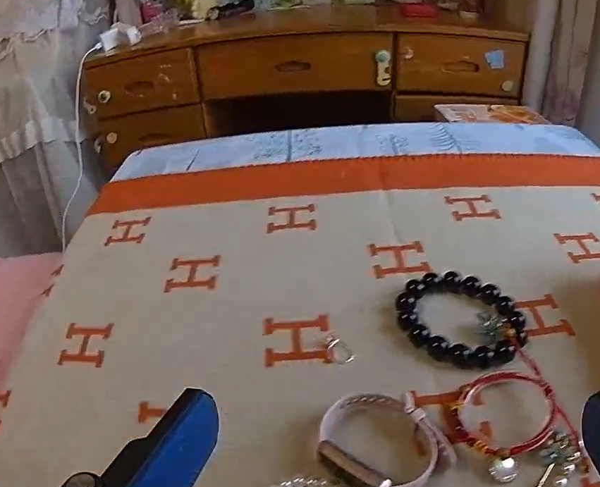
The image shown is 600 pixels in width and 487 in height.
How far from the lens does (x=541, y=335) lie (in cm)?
26.4

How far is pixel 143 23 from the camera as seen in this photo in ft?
4.233

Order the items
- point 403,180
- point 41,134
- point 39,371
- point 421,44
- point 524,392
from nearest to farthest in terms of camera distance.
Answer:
point 524,392
point 39,371
point 403,180
point 421,44
point 41,134

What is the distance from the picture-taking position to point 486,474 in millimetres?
195

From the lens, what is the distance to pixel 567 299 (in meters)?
0.286

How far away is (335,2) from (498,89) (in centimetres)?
72.1

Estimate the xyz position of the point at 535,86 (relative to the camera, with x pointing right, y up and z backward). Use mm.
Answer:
(587, 423, -950)

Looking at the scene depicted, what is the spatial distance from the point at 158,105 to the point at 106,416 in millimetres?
1006

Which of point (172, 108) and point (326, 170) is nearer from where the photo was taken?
point (326, 170)

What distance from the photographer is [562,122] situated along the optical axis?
0.969 m

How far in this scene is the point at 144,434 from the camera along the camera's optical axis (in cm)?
24.5

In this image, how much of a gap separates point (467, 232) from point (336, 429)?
0.723 ft

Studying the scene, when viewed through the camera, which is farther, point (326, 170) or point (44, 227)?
point (44, 227)

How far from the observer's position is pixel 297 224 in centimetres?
40.2

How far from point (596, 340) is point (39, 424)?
1.349 ft

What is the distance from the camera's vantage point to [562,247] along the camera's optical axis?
0.335m

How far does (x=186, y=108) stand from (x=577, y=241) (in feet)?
3.336

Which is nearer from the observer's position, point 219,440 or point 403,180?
point 219,440

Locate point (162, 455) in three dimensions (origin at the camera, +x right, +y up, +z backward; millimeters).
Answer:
(-32, -44, -83)

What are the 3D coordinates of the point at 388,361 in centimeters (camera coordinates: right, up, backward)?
(5.6, -7.7, -26.9)

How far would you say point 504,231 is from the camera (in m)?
0.361

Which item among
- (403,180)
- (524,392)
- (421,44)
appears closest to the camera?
(524,392)

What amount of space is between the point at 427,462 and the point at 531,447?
5.9cm
